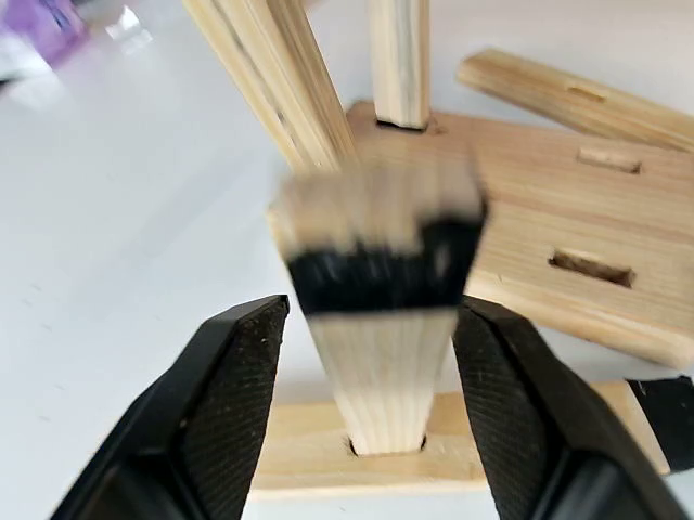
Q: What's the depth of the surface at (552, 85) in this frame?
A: around 26.4 centimetres
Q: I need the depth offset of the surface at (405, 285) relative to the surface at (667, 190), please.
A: around -12.3 centimetres
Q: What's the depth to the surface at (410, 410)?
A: around 9.7 centimetres
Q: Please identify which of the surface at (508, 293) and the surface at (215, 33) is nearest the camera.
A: the surface at (215, 33)
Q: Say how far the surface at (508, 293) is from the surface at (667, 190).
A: around 11.5 centimetres
